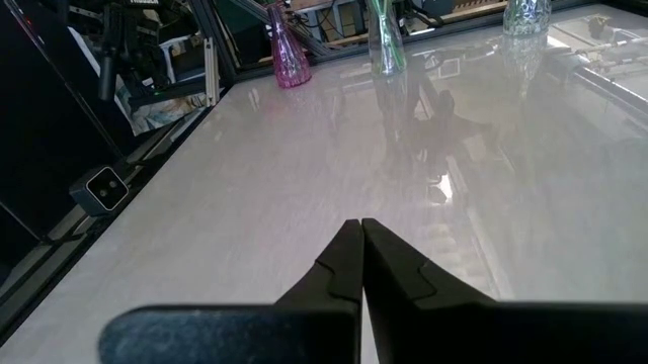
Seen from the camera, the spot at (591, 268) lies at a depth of 0.198 m.
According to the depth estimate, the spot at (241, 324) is 0.035 m from the camera.
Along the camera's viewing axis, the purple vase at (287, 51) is 0.630 m out.
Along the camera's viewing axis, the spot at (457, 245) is 0.237 m out.
